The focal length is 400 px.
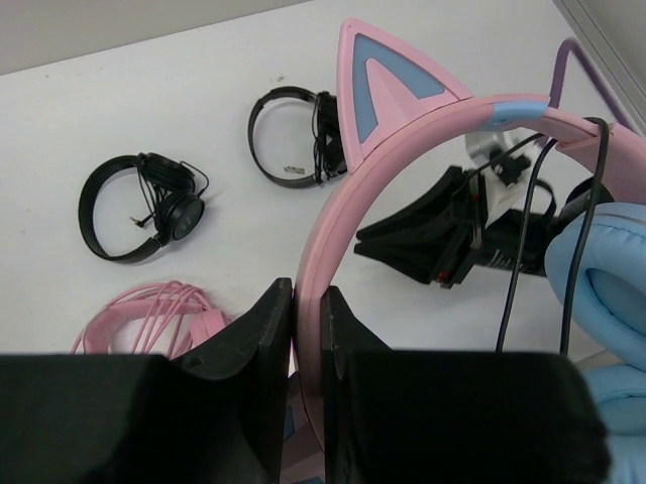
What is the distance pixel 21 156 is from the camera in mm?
577

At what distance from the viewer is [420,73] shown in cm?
13.0

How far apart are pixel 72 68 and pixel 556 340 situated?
829mm

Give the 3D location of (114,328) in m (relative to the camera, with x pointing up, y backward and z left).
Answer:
(-0.104, -0.493, 0.261)

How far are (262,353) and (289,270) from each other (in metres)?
0.46

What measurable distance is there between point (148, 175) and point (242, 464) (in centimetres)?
50.5

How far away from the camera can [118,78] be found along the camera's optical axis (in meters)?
0.62

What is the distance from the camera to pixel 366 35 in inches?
5.06

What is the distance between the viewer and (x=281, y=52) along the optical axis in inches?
25.58

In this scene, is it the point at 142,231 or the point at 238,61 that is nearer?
the point at 142,231

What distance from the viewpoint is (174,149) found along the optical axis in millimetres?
589

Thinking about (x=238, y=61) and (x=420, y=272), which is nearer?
(x=420, y=272)

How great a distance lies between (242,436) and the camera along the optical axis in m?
0.06

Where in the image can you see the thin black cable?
(515, 274)

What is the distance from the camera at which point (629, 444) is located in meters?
0.15

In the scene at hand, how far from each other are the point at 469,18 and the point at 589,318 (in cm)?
67.3

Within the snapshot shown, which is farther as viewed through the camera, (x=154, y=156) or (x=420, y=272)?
(x=154, y=156)

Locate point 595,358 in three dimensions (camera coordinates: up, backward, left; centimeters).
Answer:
(-14.9, -51.8, -36.0)
